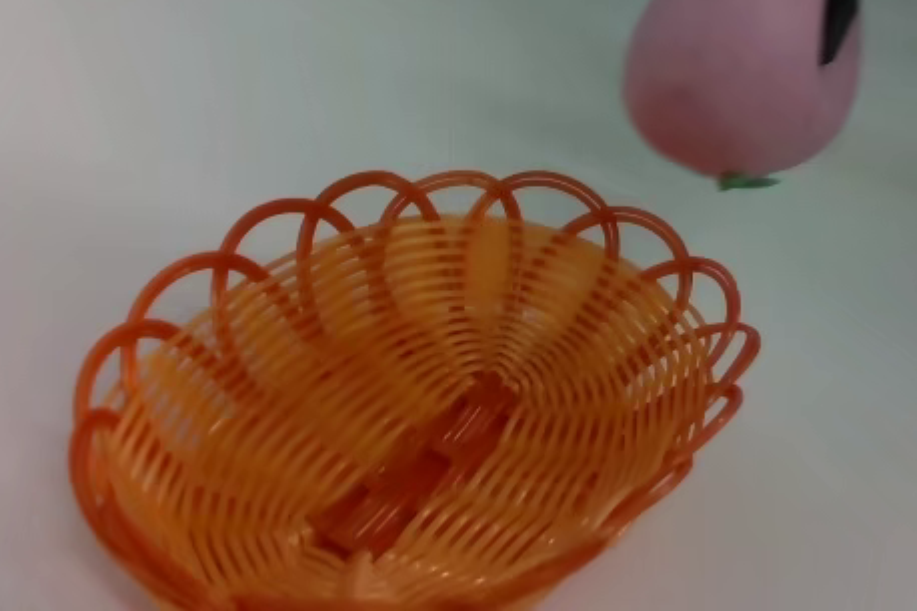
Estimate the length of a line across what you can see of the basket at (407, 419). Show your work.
Physical size ≈ 13.7 cm
Edges: (75, 390), (741, 390)
Size in pixels = 741 - 75 = 666 px
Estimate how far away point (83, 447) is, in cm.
22.5
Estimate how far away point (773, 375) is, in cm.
34.6
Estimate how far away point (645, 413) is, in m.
0.294
